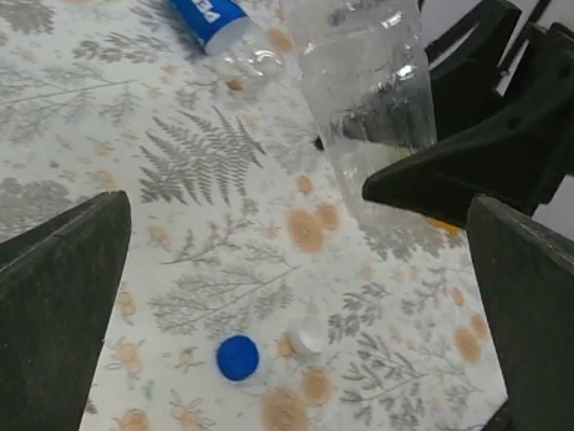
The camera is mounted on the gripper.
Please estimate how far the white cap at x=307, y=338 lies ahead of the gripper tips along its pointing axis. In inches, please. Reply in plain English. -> Along the gripper's pointing direction, the white cap at x=307, y=338 lies ahead of the fingertips by 3.5in.
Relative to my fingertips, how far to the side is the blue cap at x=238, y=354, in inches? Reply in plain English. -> The lateral shift required before the jaws line up with the blue cap at x=238, y=354 is 1.8in left.
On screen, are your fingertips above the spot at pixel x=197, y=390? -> Yes.
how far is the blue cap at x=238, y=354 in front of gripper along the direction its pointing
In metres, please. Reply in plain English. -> In the pointing direction, the distance still to close between the jaws and the blue cap at x=238, y=354 is 0.062m.
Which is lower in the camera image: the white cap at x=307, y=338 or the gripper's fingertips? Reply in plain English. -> In the camera image, the white cap at x=307, y=338 appears lower than the gripper's fingertips.
